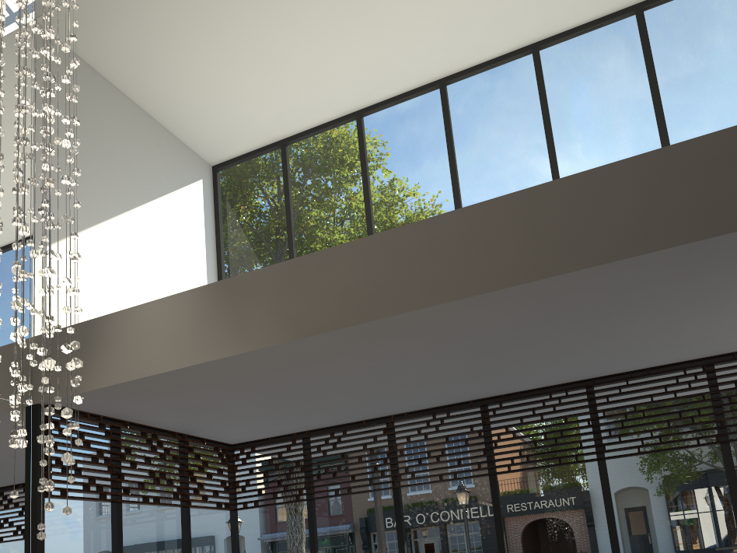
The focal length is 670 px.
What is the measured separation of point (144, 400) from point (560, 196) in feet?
10.1

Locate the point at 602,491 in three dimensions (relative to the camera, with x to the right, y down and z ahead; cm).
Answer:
(183, 164, 500)

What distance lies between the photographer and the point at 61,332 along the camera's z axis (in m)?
4.66

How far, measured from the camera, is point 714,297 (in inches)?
153

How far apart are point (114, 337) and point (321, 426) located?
2.25 meters

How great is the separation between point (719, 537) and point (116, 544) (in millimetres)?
4480

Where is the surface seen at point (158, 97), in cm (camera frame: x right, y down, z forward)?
(-196, -161, 678)

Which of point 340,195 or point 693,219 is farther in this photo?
point 340,195

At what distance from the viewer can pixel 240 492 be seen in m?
6.21

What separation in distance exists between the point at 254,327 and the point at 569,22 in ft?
13.8

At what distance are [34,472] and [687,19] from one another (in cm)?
618

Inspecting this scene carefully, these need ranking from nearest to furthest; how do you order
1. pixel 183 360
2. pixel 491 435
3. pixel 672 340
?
1. pixel 183 360
2. pixel 672 340
3. pixel 491 435

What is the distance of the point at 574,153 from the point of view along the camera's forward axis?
20.2 feet

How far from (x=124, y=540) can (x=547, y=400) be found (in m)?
3.56

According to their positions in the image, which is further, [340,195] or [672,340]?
[340,195]

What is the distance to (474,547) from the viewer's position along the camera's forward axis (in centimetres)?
524

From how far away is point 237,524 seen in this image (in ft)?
20.3

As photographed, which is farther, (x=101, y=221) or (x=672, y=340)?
(x=101, y=221)

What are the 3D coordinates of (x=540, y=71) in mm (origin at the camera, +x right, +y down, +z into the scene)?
(1520, -1754, 6534)

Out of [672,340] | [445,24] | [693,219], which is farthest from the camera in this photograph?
[445,24]

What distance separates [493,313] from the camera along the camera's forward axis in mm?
3782

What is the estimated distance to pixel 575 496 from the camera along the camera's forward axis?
5.09 m

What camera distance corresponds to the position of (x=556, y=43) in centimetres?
660
